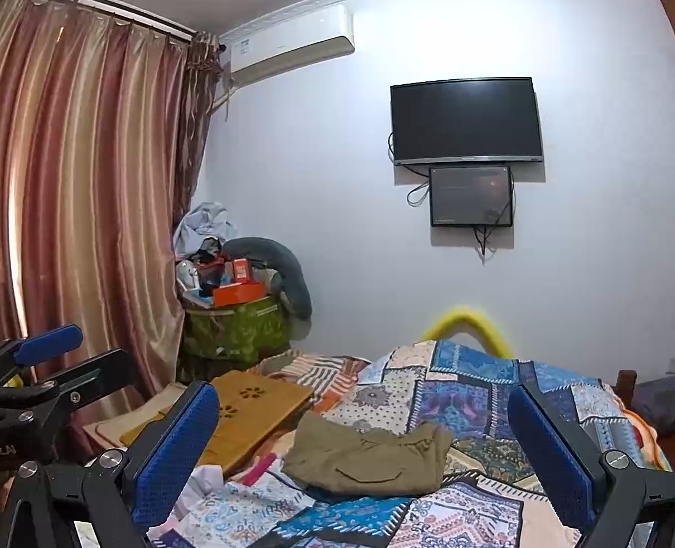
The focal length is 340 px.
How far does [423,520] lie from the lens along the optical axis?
0.377 meters

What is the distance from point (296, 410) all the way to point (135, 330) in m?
1.155

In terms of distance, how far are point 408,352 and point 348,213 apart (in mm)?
1018

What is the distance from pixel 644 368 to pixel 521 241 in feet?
3.340

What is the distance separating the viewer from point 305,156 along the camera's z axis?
1.917m

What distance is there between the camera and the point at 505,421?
682 millimetres

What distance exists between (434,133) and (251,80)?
1.333 meters

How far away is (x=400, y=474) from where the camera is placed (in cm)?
48.9

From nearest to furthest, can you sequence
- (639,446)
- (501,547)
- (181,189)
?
(501,547) → (639,446) → (181,189)

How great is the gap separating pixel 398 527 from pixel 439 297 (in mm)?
1404

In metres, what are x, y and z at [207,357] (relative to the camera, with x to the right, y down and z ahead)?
(-0.727, 0.451, 1.782)

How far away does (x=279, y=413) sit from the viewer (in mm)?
867

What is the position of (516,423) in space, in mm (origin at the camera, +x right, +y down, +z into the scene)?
(65, 55, 106)

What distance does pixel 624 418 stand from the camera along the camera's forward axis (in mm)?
490

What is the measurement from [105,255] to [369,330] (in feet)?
4.844

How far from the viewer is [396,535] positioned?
0.351m

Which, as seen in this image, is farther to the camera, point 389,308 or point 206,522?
point 389,308

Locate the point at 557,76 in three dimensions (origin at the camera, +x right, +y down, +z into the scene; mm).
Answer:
(1074, -1022, 1264)

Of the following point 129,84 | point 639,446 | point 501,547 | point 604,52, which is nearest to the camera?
point 501,547

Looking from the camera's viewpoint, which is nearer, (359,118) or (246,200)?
(359,118)

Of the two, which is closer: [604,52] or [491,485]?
[491,485]

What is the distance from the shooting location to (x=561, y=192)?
135.8cm

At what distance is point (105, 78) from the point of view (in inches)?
54.41
